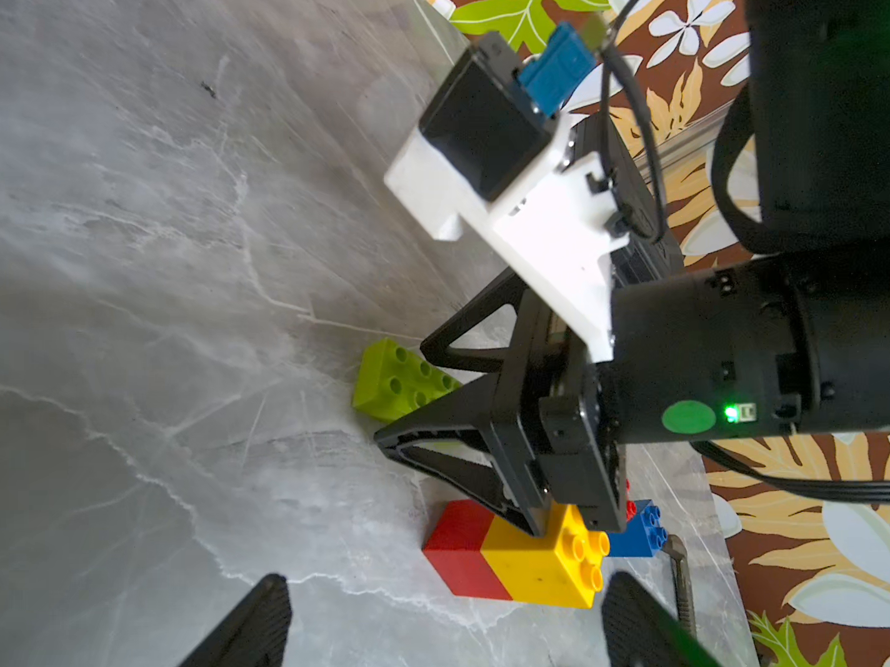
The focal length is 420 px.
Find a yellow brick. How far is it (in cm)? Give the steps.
Location: (546, 569)
Opposite edges: (482, 546), (602, 560)
Apparent span = sqrt((602 - 482)^2 + (560 - 546)^2) = 121 px
Physical span ≈ 5.1 cm
Distance = focal length * physical span / apparent span = 420 * 5.1 / 121 = 17.7 cm
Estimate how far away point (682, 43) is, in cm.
52.1
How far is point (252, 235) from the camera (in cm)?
19.0
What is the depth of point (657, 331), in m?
0.139
